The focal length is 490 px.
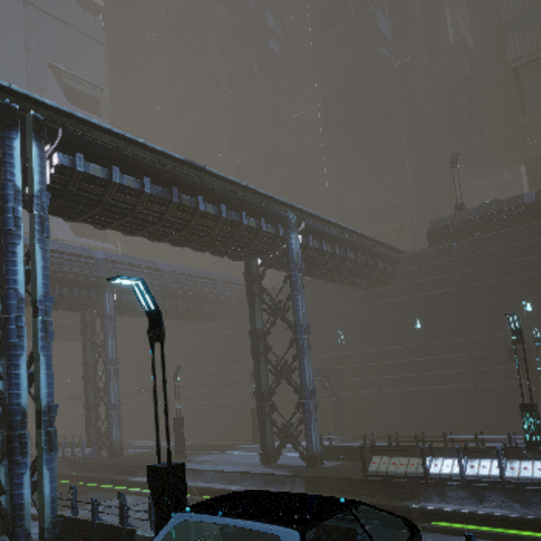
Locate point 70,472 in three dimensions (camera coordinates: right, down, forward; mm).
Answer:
(-12196, 12257, 27437)

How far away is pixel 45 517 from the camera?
11345 mm

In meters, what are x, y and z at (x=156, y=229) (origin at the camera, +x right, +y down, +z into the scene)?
(-4.54, -1.53, 19.24)

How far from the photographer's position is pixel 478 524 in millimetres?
14795

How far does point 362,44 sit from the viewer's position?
5326 centimetres

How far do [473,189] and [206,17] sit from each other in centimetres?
4250

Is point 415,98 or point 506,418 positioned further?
point 415,98

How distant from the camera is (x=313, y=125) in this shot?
59494 millimetres

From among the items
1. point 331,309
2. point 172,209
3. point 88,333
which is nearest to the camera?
point 172,209

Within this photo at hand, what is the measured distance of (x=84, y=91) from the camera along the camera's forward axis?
225 ft

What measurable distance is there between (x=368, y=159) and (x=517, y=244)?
24523 millimetres

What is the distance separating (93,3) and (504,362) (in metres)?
72.1

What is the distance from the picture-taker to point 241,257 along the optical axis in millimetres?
24248

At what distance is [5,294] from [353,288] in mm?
27482

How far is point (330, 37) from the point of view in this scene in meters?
55.3

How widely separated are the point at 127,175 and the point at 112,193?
1171mm

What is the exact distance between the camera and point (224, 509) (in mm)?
4848

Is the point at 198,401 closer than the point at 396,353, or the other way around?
the point at 396,353

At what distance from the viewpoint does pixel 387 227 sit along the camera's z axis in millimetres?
50774

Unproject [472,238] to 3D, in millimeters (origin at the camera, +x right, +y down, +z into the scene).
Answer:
(11958, -1648, 32543)

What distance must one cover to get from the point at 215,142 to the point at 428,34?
26.9 m

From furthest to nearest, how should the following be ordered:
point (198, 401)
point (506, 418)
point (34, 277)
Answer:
1. point (198, 401)
2. point (506, 418)
3. point (34, 277)

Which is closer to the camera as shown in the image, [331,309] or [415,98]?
[331,309]
